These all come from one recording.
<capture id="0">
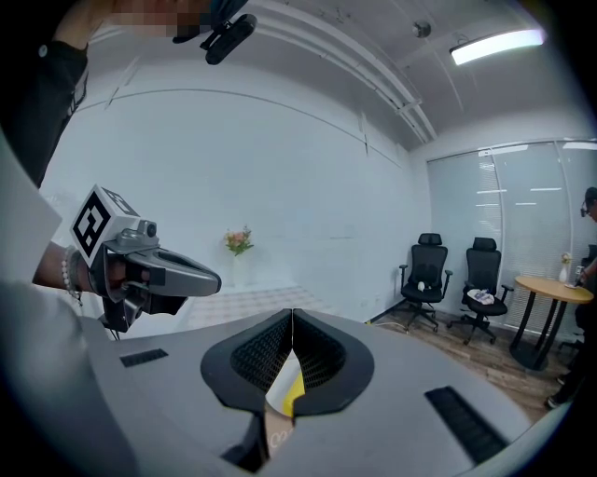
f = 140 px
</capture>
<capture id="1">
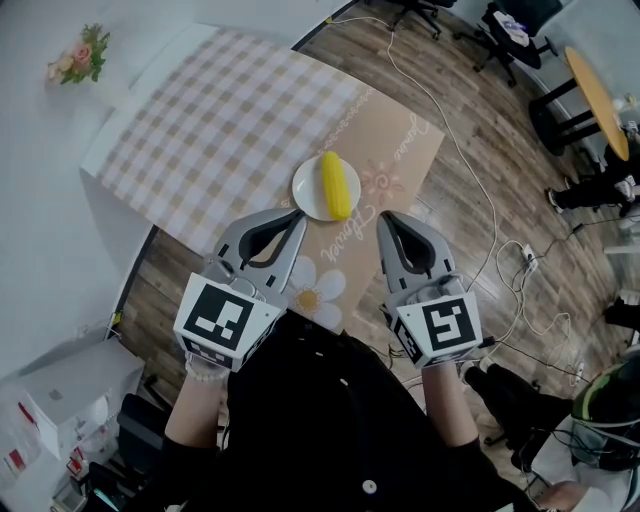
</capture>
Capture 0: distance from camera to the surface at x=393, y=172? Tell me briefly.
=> Approximately 1.59 meters.
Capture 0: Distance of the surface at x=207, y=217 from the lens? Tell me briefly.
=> Around 0.76 meters.
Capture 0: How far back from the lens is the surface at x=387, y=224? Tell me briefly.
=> That's 1.51 meters.
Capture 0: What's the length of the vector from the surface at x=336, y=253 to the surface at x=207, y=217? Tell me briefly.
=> Around 1.00 meters.
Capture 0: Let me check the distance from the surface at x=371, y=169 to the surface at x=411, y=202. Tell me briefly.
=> Estimated: 1.11 meters.
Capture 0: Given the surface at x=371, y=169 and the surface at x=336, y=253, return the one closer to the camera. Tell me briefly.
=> The surface at x=336, y=253 is the nearer one.
